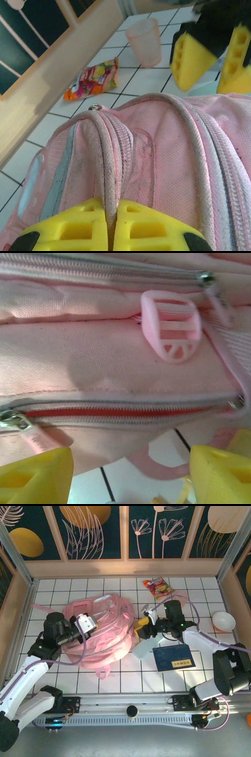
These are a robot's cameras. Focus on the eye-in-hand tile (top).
[INFO] the pale pink cup at pixel (143,41) or the student bag at pixel (185,164) farther away: the pale pink cup
[INFO] required jaw opening for the pale pink cup at pixel (143,41): 6.8 centimetres
[INFO] approx. length of the pale pink cup at pixel (143,41): 11.4 centimetres
[INFO] the bright snack packet at pixel (91,81) actual length: 14.6 centimetres
[INFO] the white tiled counter at pixel (147,81) camera range: 51.8 centimetres
